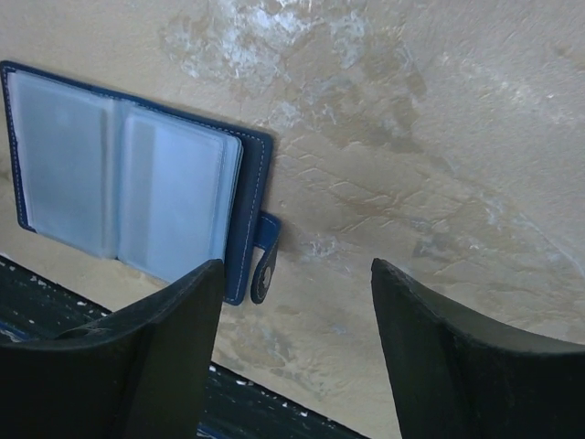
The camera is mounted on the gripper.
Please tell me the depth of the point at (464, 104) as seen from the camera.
5.9 inches or so.

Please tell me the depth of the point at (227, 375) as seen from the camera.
9.6 inches or so.

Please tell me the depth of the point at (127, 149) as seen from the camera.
7.3 inches or so.

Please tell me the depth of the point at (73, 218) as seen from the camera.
8.4 inches or so.

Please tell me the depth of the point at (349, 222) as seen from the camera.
7.2 inches or so.

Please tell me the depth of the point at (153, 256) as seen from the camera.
8.1 inches or so.

